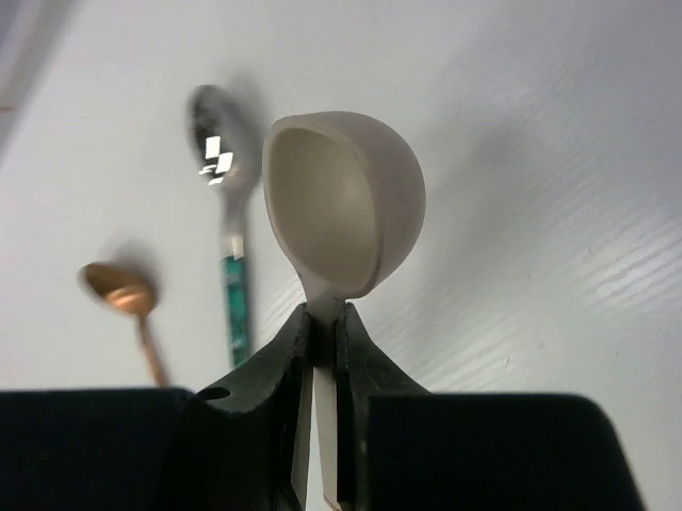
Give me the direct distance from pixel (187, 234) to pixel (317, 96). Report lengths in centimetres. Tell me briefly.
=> I'd say 12.1 cm.
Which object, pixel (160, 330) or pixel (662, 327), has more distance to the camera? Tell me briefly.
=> Pixel (160, 330), I'd say.
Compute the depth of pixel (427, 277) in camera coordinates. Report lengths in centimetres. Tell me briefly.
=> I'd estimate 23.0 cm.
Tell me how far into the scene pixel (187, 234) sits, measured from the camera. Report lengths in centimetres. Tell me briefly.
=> It's 26.9 cm away.
